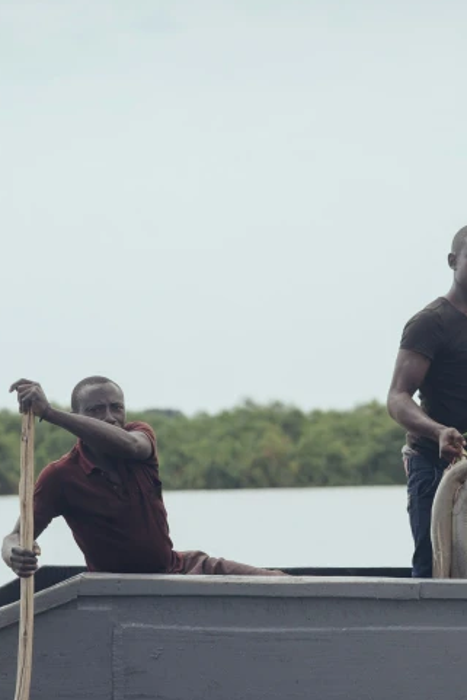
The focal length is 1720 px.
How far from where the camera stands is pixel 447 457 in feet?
25.1

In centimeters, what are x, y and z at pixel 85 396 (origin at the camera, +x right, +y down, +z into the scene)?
(-67, 21, 778)

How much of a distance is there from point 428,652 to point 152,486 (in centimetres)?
148

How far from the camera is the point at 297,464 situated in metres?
74.2

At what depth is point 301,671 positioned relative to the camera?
7.55m

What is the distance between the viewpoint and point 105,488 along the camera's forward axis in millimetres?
7838

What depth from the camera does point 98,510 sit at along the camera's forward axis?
785 cm

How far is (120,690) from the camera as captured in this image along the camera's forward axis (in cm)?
768

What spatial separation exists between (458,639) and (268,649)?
2.74 ft

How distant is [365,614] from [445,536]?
1.92 feet

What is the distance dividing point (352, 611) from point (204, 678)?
0.73 meters

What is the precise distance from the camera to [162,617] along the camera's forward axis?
762 cm

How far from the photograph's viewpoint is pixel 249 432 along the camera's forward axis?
72.5 metres

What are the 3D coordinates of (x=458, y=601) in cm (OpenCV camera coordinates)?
(98, 109, 742)

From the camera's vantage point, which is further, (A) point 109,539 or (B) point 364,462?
(B) point 364,462

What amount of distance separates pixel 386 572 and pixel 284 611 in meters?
1.49

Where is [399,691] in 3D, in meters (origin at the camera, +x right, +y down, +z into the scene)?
(0.73, 1.50, 7.52)

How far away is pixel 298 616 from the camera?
7523 mm

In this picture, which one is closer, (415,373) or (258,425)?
(415,373)

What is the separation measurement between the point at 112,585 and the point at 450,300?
6.78 feet

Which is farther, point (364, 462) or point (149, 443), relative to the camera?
point (364, 462)
